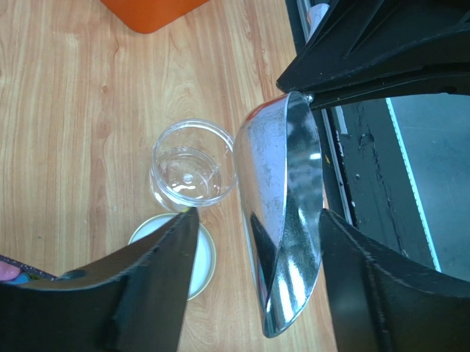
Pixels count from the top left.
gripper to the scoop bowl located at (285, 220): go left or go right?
right
